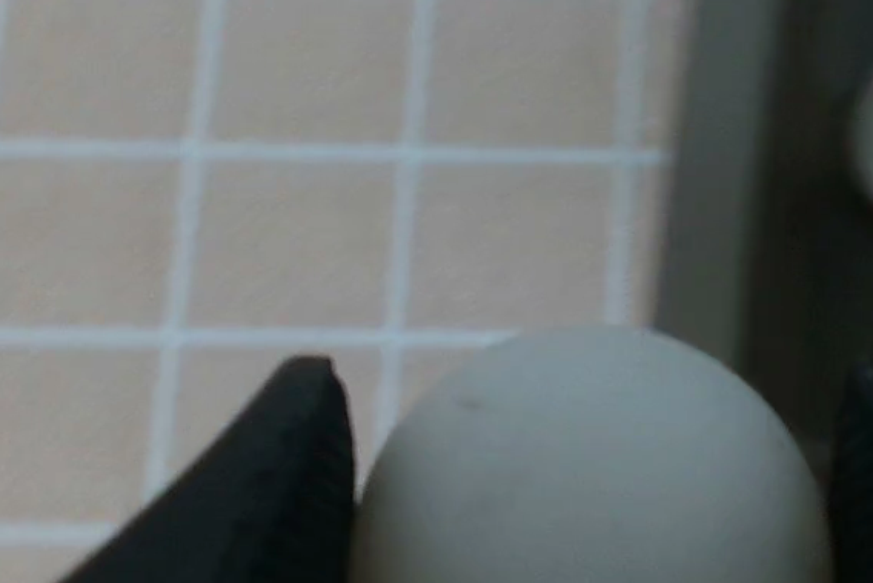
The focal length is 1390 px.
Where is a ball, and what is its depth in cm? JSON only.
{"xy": [590, 520], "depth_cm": 10.0}
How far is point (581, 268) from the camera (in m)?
0.30
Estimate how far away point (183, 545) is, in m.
0.09
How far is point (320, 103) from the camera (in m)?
0.30
